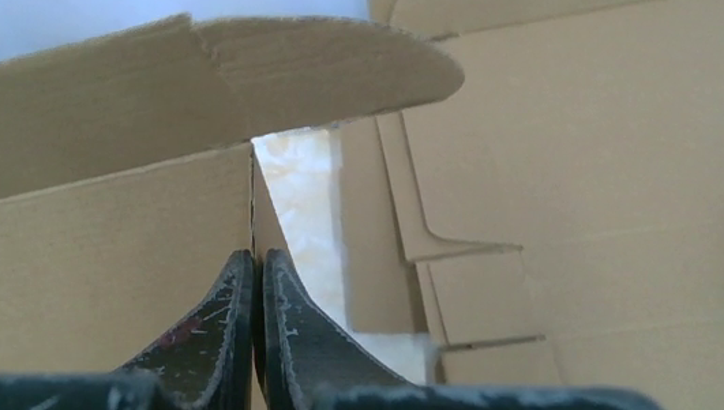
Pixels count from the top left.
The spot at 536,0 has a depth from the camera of 465 mm.
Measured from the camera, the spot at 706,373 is 353 mm away.
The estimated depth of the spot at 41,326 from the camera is 185 mm.
